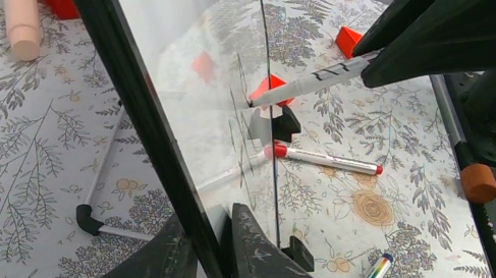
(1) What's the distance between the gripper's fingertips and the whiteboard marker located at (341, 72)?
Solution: My estimate: 121mm.
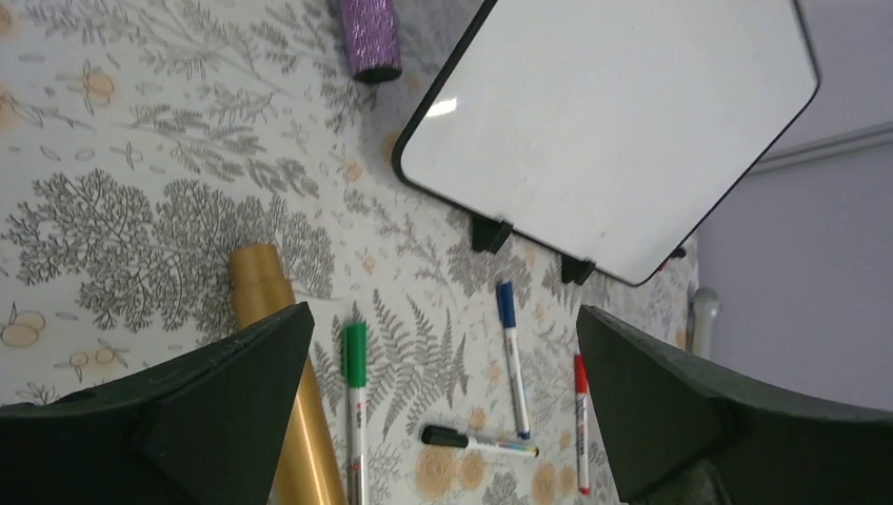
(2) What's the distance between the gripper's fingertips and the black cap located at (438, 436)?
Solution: My estimate: 210mm.
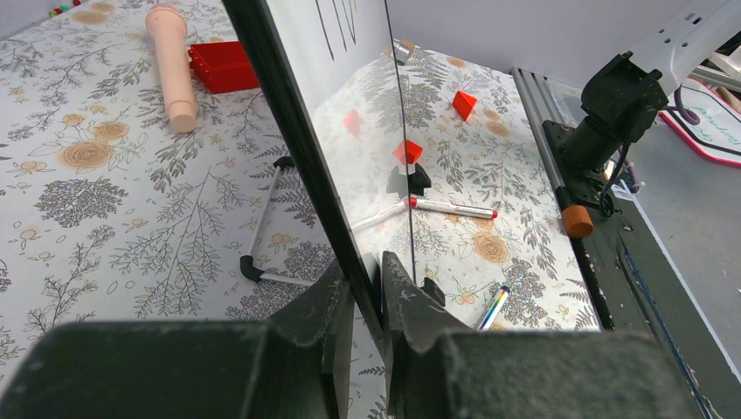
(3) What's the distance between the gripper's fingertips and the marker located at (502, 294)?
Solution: My estimate: 249mm.
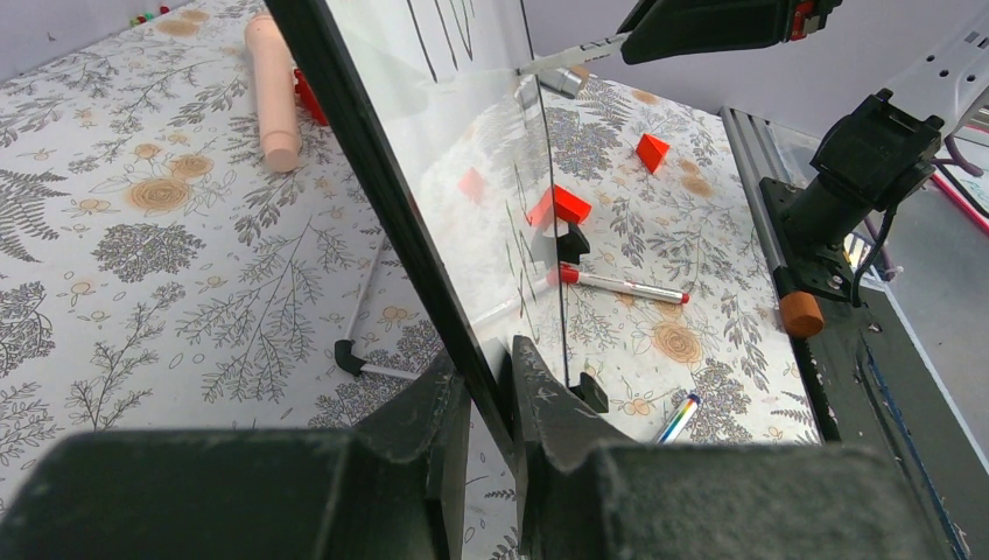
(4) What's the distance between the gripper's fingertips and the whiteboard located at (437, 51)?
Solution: My estimate: 82mm.
